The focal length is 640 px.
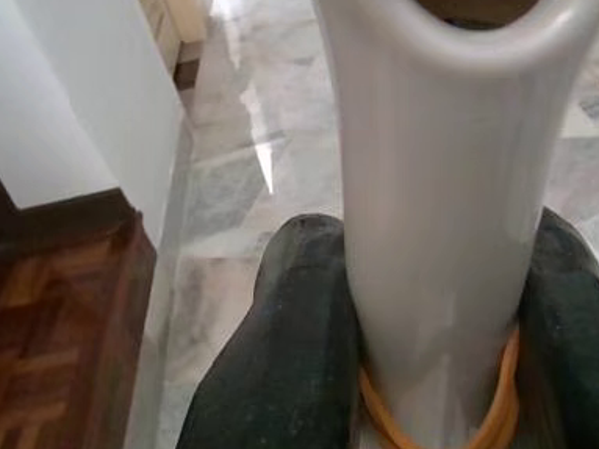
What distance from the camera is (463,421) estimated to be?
77 mm

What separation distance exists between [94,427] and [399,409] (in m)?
0.91

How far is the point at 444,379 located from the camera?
7.1cm

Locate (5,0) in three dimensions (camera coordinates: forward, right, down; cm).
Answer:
(97.8, -42.7, -32.9)

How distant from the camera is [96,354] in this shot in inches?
38.81

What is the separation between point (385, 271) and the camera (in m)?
0.07

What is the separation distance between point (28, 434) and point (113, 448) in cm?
11.0

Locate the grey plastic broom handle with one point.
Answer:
(446, 219)

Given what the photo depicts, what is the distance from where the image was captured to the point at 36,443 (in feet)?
2.94

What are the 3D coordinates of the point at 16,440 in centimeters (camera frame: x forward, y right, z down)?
(90.7, -37.2, 28.6)

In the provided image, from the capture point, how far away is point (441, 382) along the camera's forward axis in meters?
0.07

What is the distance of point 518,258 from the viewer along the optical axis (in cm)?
6.7

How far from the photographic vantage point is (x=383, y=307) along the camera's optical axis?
69 millimetres
